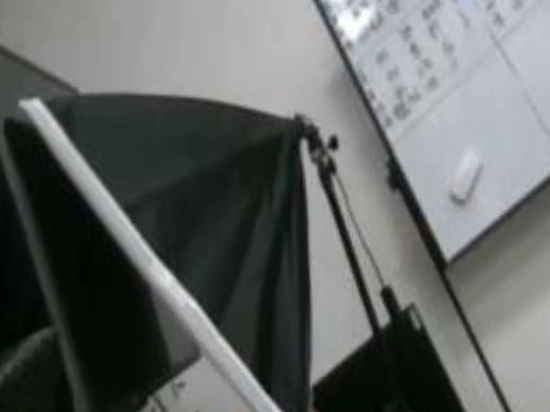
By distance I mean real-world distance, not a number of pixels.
**Question:** Based on this photo, what's the distance between the spot at pixel 427,374 and the spot at pixel 240,102? Write numbers in words.
**Answer:** one hundred ten centimetres

**Question:** How far does the camera sit from the spot at pixel 426,7? Write numbers in words.
**Answer:** two hundred forty-three centimetres

**Question:** is the spot at pixel 497,210 further away than 400 centimetres from cam
**Answer:** no

**Question:** How far does the spot at pixel 532,280 sit from the spot at pixel 514,183? Write numbers in words.
**Answer:** forty-five centimetres

**Question:** What's the range from the camera to the spot at pixel 240,102? Write numbers in words.
**Answer:** two hundred eighty-one centimetres

